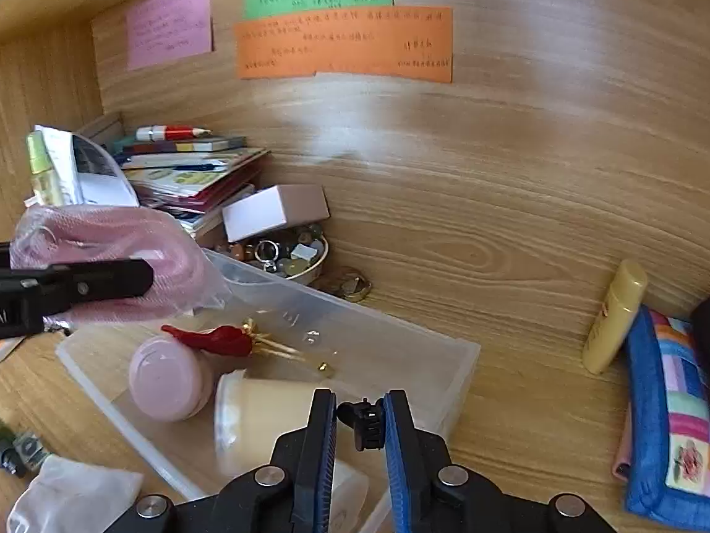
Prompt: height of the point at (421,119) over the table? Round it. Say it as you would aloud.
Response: Seventeen centimetres

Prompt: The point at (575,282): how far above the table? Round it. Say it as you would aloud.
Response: Six centimetres

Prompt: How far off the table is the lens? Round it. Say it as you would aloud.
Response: Twenty-three centimetres

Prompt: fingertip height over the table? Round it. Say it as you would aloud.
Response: Thirteen centimetres

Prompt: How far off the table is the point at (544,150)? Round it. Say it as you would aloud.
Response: Seventeen centimetres

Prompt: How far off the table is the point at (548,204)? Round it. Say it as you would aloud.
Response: Twelve centimetres

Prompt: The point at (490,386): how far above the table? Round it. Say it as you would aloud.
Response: Zero centimetres

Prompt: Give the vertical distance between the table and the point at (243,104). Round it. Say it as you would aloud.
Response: Nineteen centimetres

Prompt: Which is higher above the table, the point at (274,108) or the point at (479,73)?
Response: The point at (479,73)

